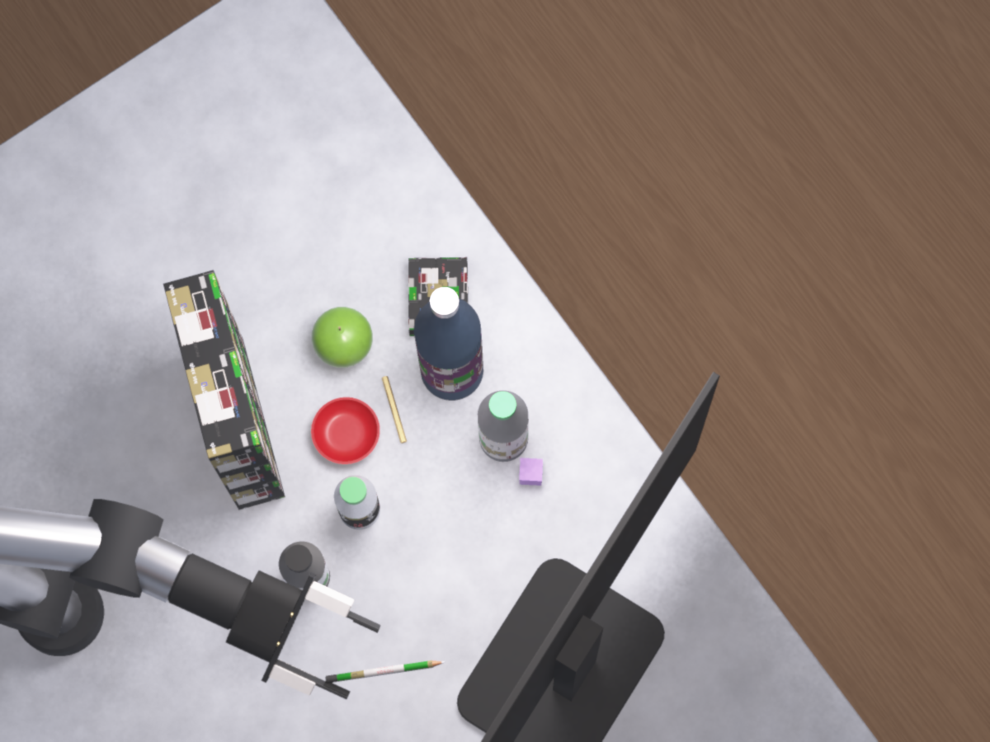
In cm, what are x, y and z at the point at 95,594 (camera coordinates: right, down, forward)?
(-46.4, 26.0, 280.3)

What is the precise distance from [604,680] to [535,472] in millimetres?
255

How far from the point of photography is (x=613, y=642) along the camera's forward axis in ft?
9.21

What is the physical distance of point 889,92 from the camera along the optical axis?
383.1cm

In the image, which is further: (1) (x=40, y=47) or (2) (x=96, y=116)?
(1) (x=40, y=47)

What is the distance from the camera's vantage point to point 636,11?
3870 mm

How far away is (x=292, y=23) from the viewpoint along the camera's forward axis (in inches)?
118.63

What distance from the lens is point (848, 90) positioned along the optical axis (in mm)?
3833

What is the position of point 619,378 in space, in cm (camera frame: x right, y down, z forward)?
(19.2, 1.1, 372.0)

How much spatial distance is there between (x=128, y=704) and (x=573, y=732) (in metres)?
0.52

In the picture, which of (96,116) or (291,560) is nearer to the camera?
(291,560)

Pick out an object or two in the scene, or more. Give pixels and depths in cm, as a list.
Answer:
- bottle [503, 425]: 273.7 cm

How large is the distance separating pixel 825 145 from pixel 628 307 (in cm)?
41.0

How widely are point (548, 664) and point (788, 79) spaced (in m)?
1.60

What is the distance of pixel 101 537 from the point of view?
2.46m

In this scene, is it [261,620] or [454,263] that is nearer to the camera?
[261,620]

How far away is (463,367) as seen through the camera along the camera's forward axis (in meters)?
2.75

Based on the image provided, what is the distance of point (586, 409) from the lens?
288.7cm
